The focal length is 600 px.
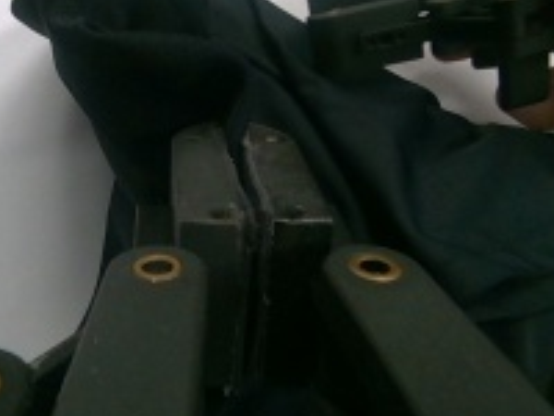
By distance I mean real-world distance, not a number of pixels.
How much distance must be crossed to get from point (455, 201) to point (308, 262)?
0.126 metres

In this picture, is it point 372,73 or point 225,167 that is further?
point 372,73

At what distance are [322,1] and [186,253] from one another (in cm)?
19.0

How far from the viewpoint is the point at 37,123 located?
0.185 metres

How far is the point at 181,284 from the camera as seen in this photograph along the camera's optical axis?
7.0 cm

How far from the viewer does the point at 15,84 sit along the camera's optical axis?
189 millimetres

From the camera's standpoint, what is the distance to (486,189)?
0.675 feet

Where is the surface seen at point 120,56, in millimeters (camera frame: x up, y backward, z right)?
(28, -106, -28)

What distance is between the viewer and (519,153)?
222 mm

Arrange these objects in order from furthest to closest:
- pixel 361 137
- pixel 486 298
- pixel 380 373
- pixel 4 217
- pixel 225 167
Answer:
pixel 361 137
pixel 486 298
pixel 4 217
pixel 225 167
pixel 380 373

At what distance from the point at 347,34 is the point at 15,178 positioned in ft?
0.422

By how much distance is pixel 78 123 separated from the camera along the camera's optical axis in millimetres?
194

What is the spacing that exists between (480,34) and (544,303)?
0.095m

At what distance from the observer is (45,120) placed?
187mm

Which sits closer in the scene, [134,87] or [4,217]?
[134,87]

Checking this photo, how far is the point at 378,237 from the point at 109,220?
0.273 feet

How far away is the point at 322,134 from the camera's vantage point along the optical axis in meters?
0.217

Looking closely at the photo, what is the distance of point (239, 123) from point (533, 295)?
0.373 ft

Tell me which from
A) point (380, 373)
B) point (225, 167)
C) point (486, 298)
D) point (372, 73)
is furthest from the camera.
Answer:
point (372, 73)

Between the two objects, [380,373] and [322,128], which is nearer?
[380,373]

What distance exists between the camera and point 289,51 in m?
0.241

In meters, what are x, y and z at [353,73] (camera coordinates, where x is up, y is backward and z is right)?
(0.051, -0.231, 0.028)

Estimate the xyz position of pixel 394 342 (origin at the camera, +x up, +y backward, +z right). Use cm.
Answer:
(-1.3, -6.5, 1.1)
